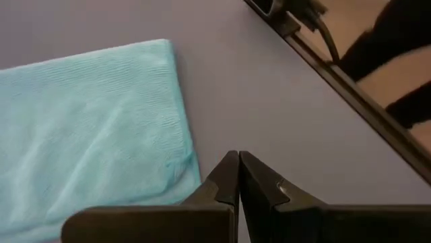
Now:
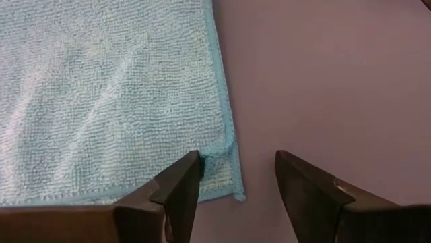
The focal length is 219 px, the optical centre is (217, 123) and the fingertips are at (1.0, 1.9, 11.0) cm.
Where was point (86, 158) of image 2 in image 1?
[85, 181]
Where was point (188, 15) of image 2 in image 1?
[160, 78]
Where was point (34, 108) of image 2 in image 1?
[44, 148]
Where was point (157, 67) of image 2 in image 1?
[139, 113]
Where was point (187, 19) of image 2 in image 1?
[159, 81]
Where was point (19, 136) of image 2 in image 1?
[31, 171]
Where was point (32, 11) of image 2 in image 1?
[46, 79]
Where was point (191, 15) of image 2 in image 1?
[162, 78]
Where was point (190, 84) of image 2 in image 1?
[162, 122]
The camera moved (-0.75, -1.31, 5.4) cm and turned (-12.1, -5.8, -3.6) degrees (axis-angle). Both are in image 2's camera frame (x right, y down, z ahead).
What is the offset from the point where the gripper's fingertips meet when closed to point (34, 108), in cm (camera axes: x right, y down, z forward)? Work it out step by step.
Match in image 1: (44, 148)
Lens distortion: small
Corrected for the turn = (44, 148) rotated by (12.1, 5.8, 3.6) degrees = (77, 92)
Disparity in x = 77 − 34 = 43 px
Pixels from centre = 77 − 217 = -140 px
Depth = (focal length × move right − pixels from centre × move ahead) ÷ disparity = (219 × (-0.75) − (-140) × 5.4) ÷ 43 = (-164.25 − (-756)) ÷ 43 = 591.75 ÷ 43 = 13.8 cm
Right of the camera ≈ -11.7 cm
Down from the camera ≈ -1.0 cm
Offset = (right, down, depth) − fingertips = (-11.7, -1.0, 13.8) − (1.0, 1.9, 11.0) = (-12.7, -2.9, 2.8) cm
Would the fingertips close on that exact spot? no
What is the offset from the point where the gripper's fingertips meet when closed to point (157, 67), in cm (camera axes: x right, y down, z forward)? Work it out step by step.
Match in image 1: (139, 113)
Lens distortion: small
Corrected for the turn = (139, 113) rotated by (12.1, 5.8, 3.6) degrees = (163, 62)
Disparity in x = 163 − 157 = 6 px, too small to triangulate
Estimated depth ≈ 13.2 cm
Right of the camera = (x − centre x) × depth ÷ focal length = (157 − 217) × 13.2 ÷ 219 = -3.6 cm
Down from the camera = (y − centre y) × depth ÷ focal length = (67 − 123) × 13.2 ÷ 219 = -3.4 cm
Offset = (right, down, depth) − fingertips = (-3.6, -3.4, 13.2) − (1.0, 1.9, 11.0) = (-4.6, -5.3, 2.2) cm
Would the fingertips close on that exact spot? no
